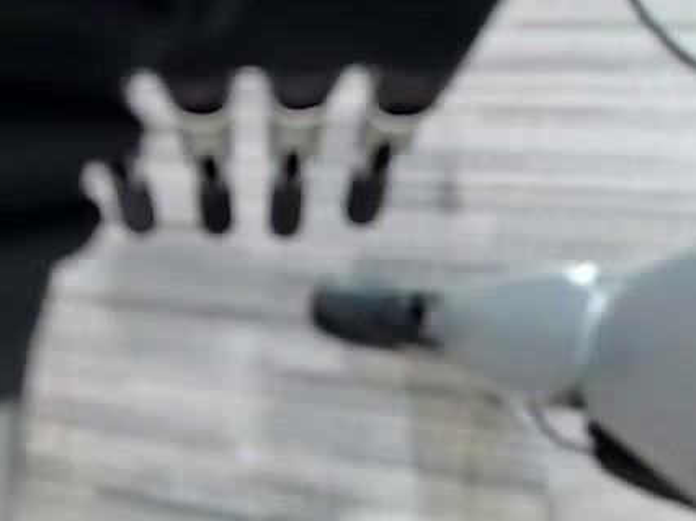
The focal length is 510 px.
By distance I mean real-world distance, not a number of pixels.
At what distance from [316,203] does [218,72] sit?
1.561 ft

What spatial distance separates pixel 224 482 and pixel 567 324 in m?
0.422

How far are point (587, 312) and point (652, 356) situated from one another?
1.81 inches

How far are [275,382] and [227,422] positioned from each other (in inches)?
2.62

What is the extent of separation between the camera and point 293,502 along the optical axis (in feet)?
1.682

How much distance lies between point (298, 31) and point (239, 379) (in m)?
0.491

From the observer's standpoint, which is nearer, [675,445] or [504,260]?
[675,445]

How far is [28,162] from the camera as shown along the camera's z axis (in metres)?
0.073

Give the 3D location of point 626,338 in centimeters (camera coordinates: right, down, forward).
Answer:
(8.6, 2.5, 17.7)

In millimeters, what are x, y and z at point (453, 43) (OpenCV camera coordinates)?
(18, -38, 101)

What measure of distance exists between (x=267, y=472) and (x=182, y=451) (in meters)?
0.095

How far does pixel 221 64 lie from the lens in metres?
0.097

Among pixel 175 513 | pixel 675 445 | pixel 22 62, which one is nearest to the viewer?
pixel 22 62

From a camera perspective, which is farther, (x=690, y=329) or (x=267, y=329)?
(x=267, y=329)

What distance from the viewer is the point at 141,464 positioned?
1.693ft

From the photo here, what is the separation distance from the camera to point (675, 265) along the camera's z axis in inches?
6.76

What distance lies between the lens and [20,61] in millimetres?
58

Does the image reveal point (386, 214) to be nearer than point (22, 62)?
No

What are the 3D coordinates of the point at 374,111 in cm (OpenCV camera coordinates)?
(0.6, -3.5, 12.9)

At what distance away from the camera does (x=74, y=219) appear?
92 mm

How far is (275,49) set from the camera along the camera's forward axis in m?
0.092

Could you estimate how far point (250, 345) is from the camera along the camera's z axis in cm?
54.6

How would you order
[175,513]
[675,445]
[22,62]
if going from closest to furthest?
1. [22,62]
2. [675,445]
3. [175,513]
